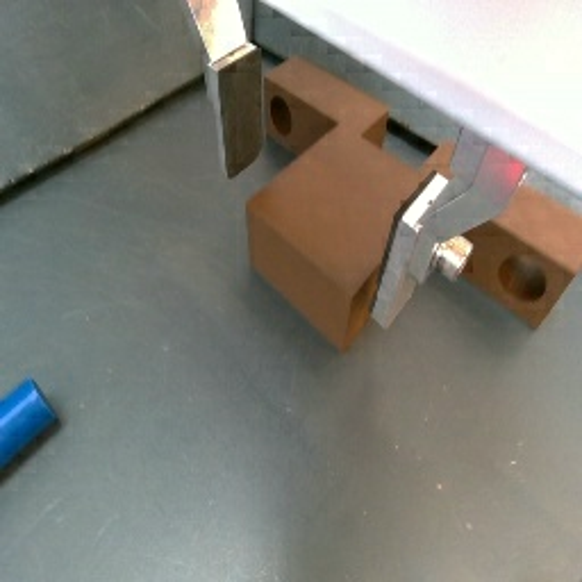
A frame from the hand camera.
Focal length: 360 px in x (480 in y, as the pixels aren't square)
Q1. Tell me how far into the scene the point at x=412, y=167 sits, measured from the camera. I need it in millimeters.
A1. Roughly 225 mm from the viewpoint.

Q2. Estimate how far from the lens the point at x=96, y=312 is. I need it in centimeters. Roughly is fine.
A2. About 17 cm from the camera.

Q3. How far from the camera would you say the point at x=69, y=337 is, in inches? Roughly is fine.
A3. About 6 in.

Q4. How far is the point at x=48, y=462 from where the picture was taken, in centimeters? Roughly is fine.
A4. Depth: 13 cm.

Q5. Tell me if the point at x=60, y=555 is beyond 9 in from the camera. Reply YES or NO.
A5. NO

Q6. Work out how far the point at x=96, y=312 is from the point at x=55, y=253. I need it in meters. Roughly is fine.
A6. It comes to 0.04 m.

